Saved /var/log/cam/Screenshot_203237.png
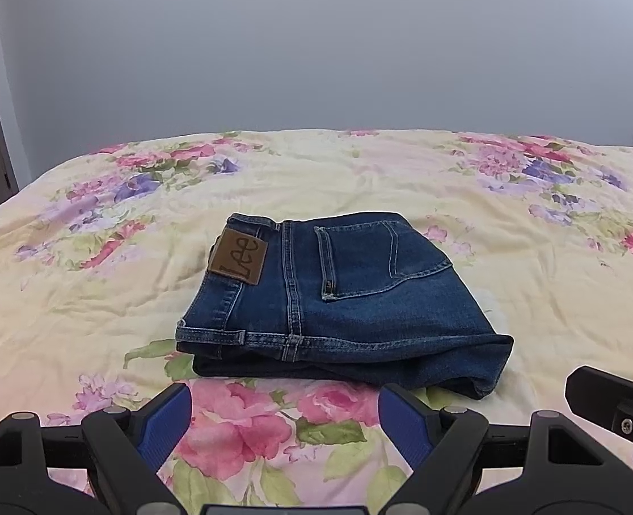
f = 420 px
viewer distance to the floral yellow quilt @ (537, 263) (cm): 48
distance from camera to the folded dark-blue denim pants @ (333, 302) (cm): 37
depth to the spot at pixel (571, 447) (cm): 7
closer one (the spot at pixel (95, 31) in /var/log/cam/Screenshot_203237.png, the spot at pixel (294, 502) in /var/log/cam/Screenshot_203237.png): spot at pixel (294, 502) in /var/log/cam/Screenshot_203237.png
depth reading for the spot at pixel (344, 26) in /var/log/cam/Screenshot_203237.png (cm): 181
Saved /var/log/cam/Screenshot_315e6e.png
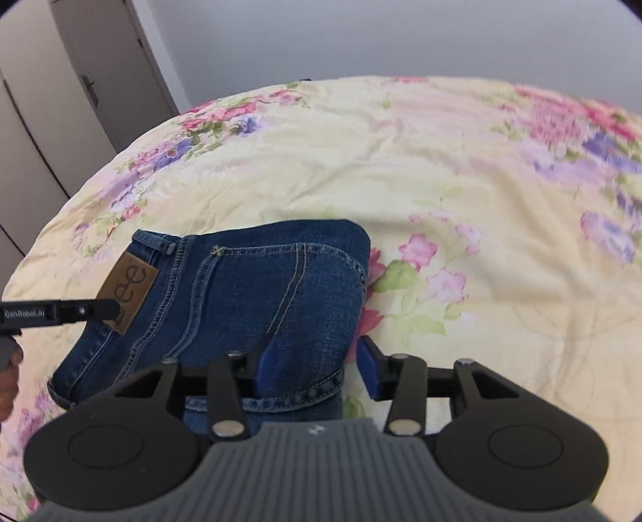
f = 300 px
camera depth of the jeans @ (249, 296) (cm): 20
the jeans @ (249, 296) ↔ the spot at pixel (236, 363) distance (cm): 12
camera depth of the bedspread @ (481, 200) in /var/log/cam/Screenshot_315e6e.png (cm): 25
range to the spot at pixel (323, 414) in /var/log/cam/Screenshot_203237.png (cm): 30
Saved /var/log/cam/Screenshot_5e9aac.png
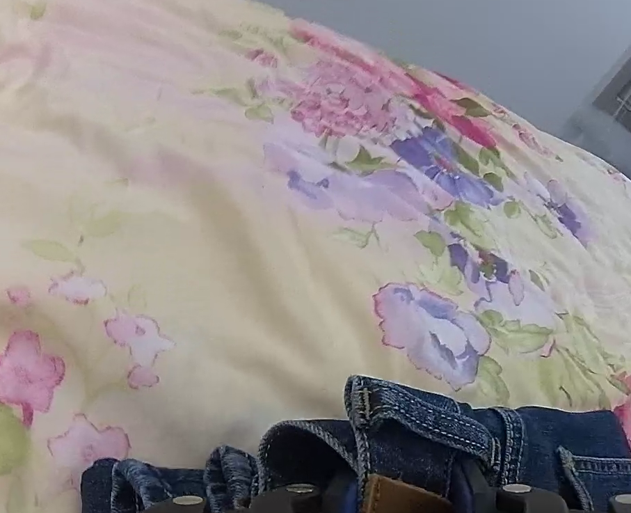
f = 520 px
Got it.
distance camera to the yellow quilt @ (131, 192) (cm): 26
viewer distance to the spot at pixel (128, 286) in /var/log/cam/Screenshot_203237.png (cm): 45
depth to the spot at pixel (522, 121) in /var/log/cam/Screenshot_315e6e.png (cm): 34
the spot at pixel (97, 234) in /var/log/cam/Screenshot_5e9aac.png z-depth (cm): 23
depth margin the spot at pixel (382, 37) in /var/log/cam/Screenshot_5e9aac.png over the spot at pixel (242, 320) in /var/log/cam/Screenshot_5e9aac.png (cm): 141
